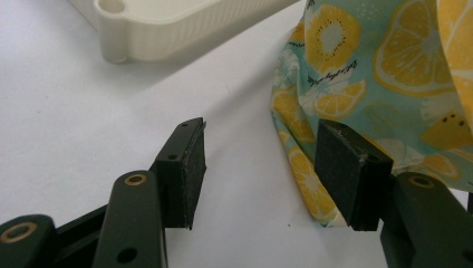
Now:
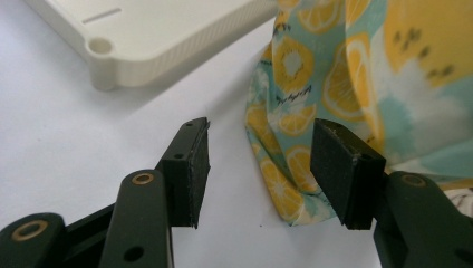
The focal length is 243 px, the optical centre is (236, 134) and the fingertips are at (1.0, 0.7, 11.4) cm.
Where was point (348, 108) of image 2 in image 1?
[412, 82]
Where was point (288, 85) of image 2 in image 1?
[324, 63]
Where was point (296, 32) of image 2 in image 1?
out of view
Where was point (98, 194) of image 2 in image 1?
[103, 178]
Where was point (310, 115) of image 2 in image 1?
[358, 93]
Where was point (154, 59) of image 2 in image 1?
[174, 25]
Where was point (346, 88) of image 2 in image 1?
[408, 59]
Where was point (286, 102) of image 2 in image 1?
[322, 82]
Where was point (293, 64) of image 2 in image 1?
[332, 38]
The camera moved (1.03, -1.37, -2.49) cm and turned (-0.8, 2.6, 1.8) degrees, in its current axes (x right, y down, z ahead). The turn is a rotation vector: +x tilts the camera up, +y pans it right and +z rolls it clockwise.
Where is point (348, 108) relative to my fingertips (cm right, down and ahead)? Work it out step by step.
In image 1: (412, 82)
Lens distortion: small
Corrected for the turn = (412, 82) rotated by (0.8, -2.6, -1.8) degrees = (395, 75)
Shift in x = 395 - 348 = 47 px
Pixels from centre = 395 - 236 = 159 px
Depth = (focal length * move right - pixels from centre * move ahead) / shift = (243 * 1.03 - 159 * (-2.49)) / 47 = (250.29 - (-395.91)) / 47 = 646.2 / 47 = 13.7 cm
Right of the camera = (x - centre x) * depth / focal length = (348 - 236) * 13.7 / 243 = 6.3 cm
Down from the camera = (y - centre y) * depth / focal length = (108 - 134) * 13.7 / 243 = -1.5 cm
Offset = (right, down, depth) - fingertips = (6.3, -1.5, 13.7) - (1.0, 0.7, 11.4) = (5.3, -2.2, 2.3) cm
Between the fingers? no
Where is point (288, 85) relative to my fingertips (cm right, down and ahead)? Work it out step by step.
In image 1: (324, 63)
Lens distortion: small
Corrected for the turn = (324, 63) rotated by (0.8, -2.6, -1.8) degrees = (310, 58)
Shift in y = 58 - 85 = -27 px
Pixels from centre = 58 - 134 = -76 px
Depth = (focal length * move down - pixels from centre * move ahead) / shift = (243 * (-1.37) - (-76) * (-2.49)) / (-27) = (-332.91 - 189.24) / (-27) = -522.15 / (-27) = 19.3 cm
Right of the camera = (x - centre x) * depth / focal length = (288 - 236) * 19.3 / 243 = 4.1 cm
Down from the camera = (y - centre y) * depth / focal length = (85 - 134) * 19.3 / 243 = -3.9 cm
Offset = (right, down, depth) - fingertips = (4.1, -3.9, 19.3) - (1.0, 0.7, 11.4) = (3.1, -4.6, 7.9) cm
Between the fingers? no
